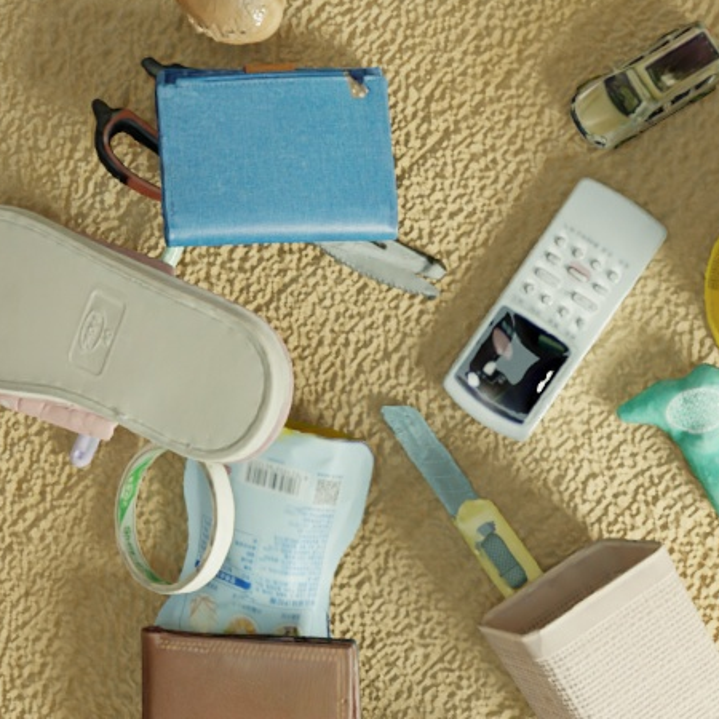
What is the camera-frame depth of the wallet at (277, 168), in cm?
82.2
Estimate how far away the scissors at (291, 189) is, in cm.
84.6
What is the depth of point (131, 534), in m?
0.818
